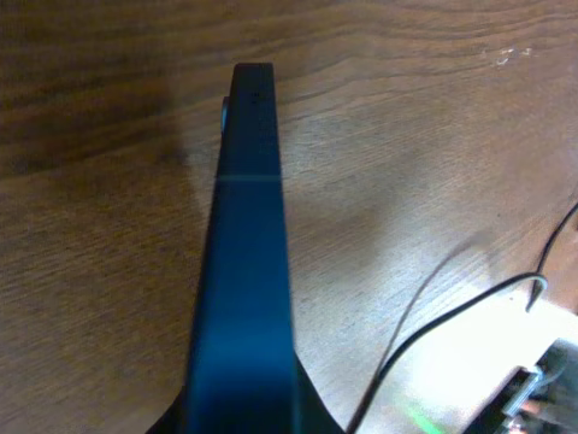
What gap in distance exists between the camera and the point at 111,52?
0.084 metres

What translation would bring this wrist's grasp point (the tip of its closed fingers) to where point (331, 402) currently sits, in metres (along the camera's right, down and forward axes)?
(0.032, 0.071, 0.129)

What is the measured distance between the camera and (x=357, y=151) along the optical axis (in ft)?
0.509

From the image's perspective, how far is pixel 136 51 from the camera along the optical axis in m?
0.087

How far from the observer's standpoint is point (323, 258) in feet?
0.546

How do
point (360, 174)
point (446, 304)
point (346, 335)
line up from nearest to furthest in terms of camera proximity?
point (360, 174) < point (346, 335) < point (446, 304)

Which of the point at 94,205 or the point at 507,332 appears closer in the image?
the point at 94,205

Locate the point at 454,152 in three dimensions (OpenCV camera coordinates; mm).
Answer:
(85, -33, 209)

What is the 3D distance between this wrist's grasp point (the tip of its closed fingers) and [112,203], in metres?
0.053

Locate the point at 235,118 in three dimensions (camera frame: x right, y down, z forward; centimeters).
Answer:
(-1.0, -1.8, 7.2)

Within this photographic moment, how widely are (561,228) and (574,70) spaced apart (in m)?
0.209

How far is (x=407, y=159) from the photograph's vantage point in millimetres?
182

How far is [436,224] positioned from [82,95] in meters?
0.196

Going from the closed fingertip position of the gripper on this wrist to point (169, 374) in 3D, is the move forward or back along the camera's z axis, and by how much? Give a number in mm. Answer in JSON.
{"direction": "forward", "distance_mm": 37}

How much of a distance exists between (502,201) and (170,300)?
9.94 inches

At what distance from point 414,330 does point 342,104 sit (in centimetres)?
18.4

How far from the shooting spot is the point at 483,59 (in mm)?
194

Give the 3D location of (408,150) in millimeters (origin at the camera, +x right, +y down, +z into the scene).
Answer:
(53, -30, 180)

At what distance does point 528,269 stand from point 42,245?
0.440 metres

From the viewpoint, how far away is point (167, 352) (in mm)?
128

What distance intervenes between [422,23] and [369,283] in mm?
119

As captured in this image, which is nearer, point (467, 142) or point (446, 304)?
point (467, 142)

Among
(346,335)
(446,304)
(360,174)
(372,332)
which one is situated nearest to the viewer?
(360,174)

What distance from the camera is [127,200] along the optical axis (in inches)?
3.89

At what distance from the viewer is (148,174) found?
100 mm

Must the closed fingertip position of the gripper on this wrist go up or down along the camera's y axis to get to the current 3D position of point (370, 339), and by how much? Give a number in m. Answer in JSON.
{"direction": "down", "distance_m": 0.036}
